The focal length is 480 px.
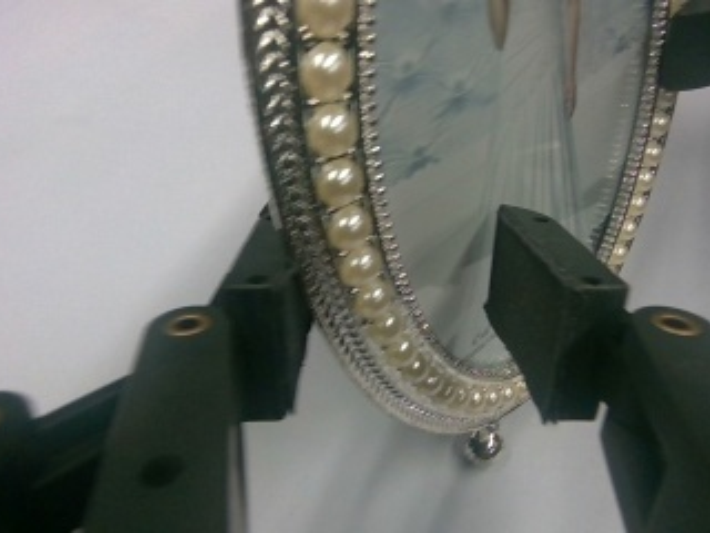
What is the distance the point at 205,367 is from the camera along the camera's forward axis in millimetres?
66

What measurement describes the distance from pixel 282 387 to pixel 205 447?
0.093 feet

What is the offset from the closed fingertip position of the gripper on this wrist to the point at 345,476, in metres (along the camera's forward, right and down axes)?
(0.034, -0.012, 0.066)

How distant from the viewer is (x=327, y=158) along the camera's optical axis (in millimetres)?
77

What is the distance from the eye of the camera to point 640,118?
14.6cm

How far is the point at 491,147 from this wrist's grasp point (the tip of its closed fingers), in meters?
0.032

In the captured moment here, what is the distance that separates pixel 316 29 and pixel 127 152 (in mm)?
186

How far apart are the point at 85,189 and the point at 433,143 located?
0.569 feet

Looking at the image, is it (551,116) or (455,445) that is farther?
(455,445)

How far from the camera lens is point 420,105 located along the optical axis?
0.093 metres

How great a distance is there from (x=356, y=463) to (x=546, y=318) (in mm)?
87

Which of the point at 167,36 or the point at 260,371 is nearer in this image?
the point at 260,371

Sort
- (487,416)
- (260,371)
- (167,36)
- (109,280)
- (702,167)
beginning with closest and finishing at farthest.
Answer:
(260,371), (487,416), (109,280), (702,167), (167,36)

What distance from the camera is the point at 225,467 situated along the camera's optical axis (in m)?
0.051

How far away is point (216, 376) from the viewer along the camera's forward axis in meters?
0.065

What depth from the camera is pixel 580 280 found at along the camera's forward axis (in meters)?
0.076

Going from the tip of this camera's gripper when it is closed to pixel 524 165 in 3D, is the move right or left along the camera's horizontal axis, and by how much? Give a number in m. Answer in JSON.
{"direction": "right", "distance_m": 0.034}

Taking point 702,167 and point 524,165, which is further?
point 702,167

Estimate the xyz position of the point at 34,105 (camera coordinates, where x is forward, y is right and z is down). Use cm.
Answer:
(24.7, -16.1, -8.1)

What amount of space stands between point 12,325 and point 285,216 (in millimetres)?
140

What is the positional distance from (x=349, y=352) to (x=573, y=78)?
92 mm

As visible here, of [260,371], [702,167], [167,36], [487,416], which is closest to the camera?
[260,371]

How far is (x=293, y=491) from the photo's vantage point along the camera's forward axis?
0.139 metres

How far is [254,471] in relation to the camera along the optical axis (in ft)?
0.465

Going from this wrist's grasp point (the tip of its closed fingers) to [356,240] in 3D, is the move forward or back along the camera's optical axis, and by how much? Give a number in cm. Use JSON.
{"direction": "back", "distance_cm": 2.5}

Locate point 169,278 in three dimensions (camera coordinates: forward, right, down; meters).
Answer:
(0.183, -0.069, 0.005)

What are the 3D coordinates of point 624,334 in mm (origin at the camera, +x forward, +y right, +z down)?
(73, 42, 11)
